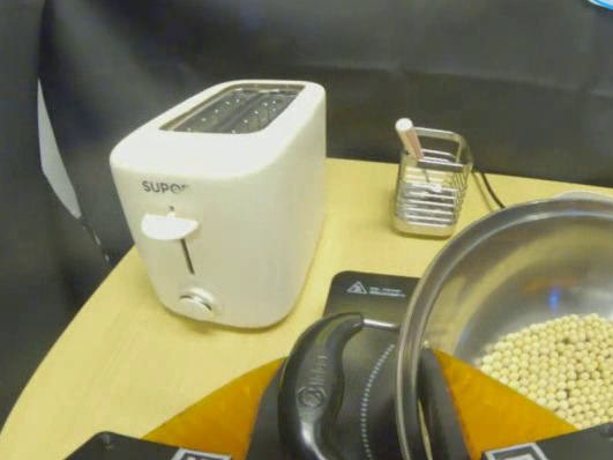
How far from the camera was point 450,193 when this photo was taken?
0.39 meters

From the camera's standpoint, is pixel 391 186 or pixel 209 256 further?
pixel 391 186

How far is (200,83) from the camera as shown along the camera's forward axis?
0.52 metres

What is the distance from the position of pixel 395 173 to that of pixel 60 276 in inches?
25.55

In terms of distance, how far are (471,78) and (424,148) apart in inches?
6.98

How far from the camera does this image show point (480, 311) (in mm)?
204

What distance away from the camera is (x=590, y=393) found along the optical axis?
0.502 feet

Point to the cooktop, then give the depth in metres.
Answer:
(368, 297), 0.258 metres

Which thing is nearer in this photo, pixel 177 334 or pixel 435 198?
pixel 177 334

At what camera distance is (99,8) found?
0.43 metres

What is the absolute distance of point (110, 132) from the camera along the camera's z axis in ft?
1.89

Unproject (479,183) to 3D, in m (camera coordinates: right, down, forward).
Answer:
(0.265, -0.079, 0.518)

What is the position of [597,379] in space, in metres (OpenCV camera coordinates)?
(0.174, 0.113, 0.159)

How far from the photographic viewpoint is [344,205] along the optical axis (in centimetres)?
46.5

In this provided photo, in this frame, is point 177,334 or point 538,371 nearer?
point 538,371

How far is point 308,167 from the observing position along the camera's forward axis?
0.993 ft

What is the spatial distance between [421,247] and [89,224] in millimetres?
681

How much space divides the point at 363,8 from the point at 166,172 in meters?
0.41
